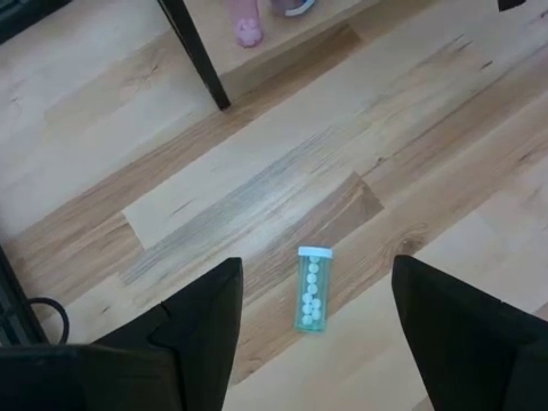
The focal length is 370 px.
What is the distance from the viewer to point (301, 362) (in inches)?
11.19

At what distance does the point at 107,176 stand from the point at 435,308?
321 mm

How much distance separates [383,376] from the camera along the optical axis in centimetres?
27.6

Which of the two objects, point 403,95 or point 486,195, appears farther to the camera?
point 403,95

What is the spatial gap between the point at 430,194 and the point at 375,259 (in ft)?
0.240

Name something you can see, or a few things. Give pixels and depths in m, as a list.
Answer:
- teal bottle (311, 300): 0.284 m

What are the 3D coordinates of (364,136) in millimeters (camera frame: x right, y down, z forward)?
(80, -61, 324)

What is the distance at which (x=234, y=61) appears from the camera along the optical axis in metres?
0.301

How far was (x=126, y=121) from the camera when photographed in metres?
0.349

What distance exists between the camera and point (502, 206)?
0.980 ft

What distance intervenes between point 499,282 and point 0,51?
51.3cm

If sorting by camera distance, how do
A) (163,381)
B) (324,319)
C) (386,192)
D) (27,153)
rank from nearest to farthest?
(163,381), (324,319), (386,192), (27,153)

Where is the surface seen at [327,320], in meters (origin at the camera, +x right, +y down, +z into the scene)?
(0.042, 0.091, 0.290)

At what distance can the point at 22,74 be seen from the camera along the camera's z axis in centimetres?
37.1

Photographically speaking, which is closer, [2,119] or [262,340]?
[262,340]

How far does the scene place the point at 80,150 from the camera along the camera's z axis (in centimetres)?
34.6

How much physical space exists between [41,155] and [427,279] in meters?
0.370

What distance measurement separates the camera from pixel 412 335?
0.301 feet
